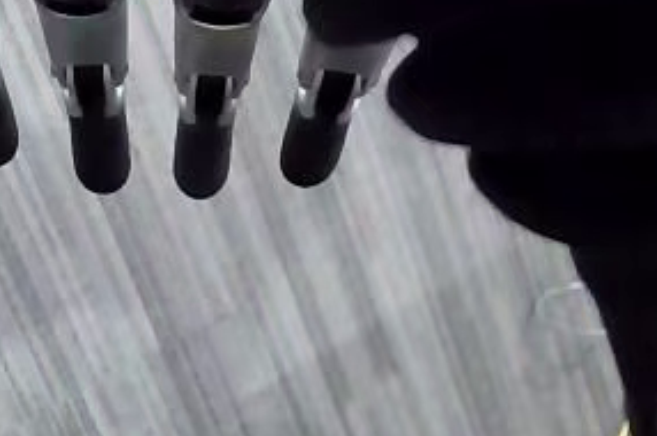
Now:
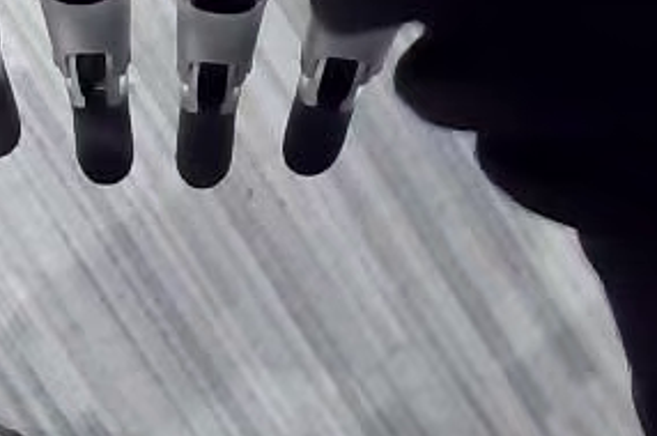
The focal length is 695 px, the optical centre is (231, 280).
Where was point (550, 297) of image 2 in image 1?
[373, 295]
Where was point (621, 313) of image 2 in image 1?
on the gripper
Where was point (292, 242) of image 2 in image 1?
[143, 194]
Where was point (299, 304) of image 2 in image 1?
[138, 256]
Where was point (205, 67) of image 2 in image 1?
on the gripper
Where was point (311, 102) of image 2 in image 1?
on the gripper
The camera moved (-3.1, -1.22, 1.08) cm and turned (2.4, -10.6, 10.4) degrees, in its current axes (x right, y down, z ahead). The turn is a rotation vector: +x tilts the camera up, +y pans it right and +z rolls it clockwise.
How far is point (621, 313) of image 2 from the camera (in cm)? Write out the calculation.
Same point in image 1: it moves with the camera, so can't triangulate
Estimated depth ≈ 7.8 cm
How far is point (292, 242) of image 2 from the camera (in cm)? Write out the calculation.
Same point in image 1: (143, 194)
Lens distortion: small
Without the rotation = (143, 194) rotated by (-2.4, 10.6, -10.4) degrees = (260, 229)
Parallax in x = 260 − 292 = -32 px
Pixels from centre = 260 − 231 = 29 px
Depth = (focal length × move right − pixels from centre × move ahead) / parallax = (695 × (-3.1) − 29 × 1.08) / (-32) = (-2154.5 − 31.32) / (-32) = -2185.82 / (-32) = 68.3 cm
